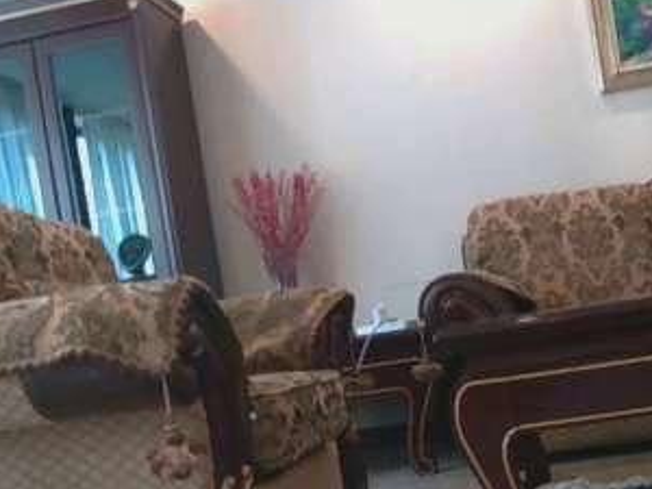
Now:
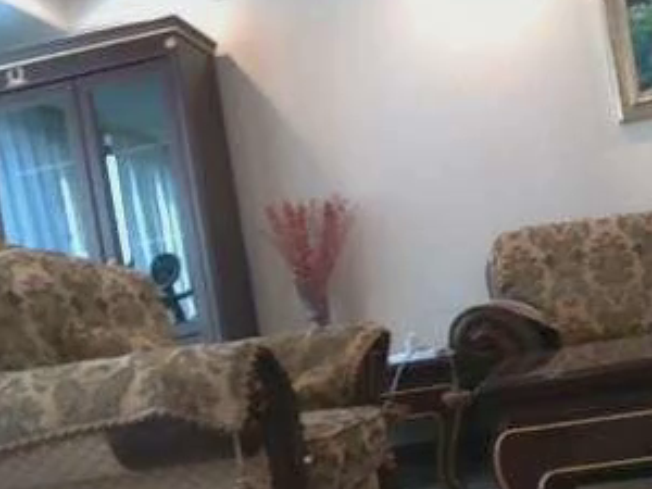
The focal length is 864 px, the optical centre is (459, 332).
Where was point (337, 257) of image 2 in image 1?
[307, 231]
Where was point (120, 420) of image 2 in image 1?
[35, 361]
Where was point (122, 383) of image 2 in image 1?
[39, 321]
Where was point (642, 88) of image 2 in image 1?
[624, 57]
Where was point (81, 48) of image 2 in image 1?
[39, 9]
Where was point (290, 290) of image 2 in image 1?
[258, 265]
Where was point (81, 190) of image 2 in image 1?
[39, 157]
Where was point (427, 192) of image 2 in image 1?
[401, 164]
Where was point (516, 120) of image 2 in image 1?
[493, 90]
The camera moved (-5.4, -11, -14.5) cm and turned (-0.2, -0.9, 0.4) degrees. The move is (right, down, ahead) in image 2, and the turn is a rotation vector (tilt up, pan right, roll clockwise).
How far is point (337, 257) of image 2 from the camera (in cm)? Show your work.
Match in image 1: (307, 231)
Lens distortion: small
Without the rotation = (307, 231) rotated by (0.2, 0.9, -0.4) degrees = (320, 229)
Shift in y = 229 - 257 = -28 px
Pixels from centre = 229 - 332 = -103 px
Depth = (focal length * move down - pixels from centre * move ahead) / shift = (864 * (-11) - (-103) * (-14.5)) / (-28) = (-9504 - 1493.5) / (-28) = -10997.5 / (-28) = 392.8 cm
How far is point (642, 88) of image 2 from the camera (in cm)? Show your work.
Match in image 1: (624, 57)
Lens distortion: small
Without the rotation = (624, 57) rotated by (0.2, 0.9, -0.4) degrees = (636, 52)
Shift in y = 52 - 88 = -36 px
Pixels from centre = 52 - 332 = -280 px
Depth = (focal length * move down - pixels from centre * move ahead) / shift = (864 * (-11) - (-280) * (-14.5)) / (-36) = (-9504 - 4060) / (-36) = -13564 / (-36) = 376.8 cm
